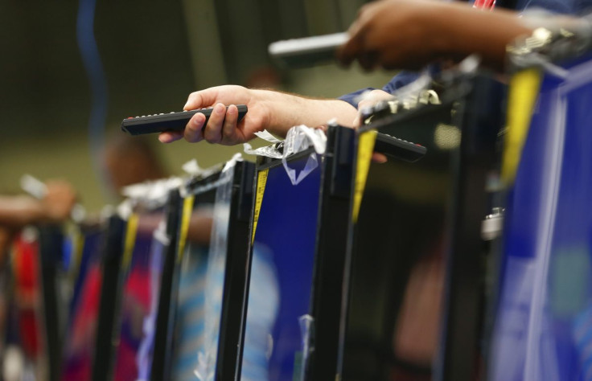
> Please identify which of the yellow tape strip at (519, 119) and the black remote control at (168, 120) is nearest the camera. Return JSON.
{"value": "yellow tape strip"}
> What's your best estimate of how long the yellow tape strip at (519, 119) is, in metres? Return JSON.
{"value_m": 0.12}
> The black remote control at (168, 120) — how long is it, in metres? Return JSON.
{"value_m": 0.17}
